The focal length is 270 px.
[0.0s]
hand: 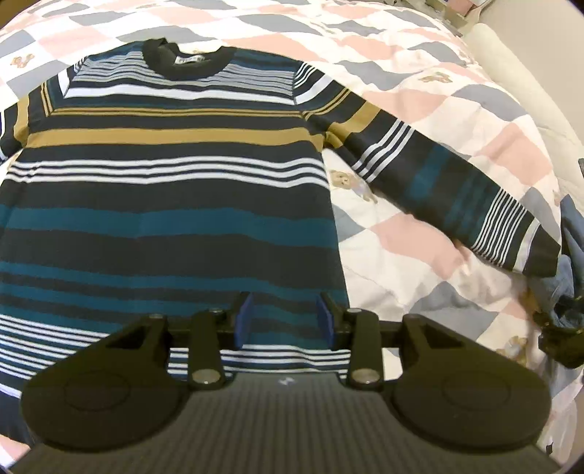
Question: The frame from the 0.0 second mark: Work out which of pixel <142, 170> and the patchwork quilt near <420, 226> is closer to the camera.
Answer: pixel <142, 170>

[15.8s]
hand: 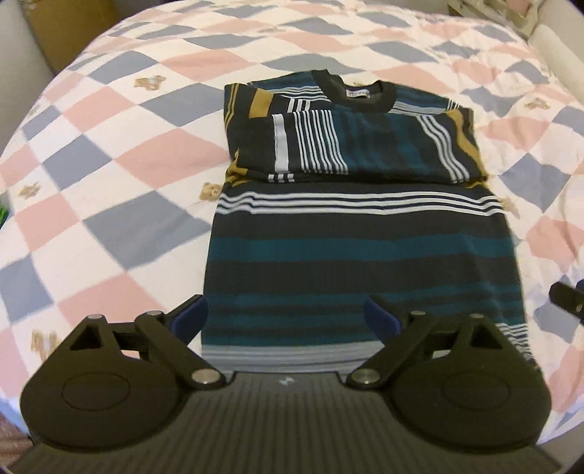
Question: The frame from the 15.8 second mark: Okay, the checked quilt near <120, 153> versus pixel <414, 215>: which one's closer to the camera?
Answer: pixel <414, 215>

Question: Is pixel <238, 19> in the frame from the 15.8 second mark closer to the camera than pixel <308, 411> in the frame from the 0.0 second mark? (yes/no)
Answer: no

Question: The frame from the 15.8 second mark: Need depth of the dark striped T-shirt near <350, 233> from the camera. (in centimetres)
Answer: roughly 33.5 centimetres

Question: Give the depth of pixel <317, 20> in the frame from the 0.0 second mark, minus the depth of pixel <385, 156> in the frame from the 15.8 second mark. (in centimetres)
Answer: 21.5 centimetres

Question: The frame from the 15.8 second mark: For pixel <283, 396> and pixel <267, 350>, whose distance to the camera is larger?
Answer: pixel <267, 350>

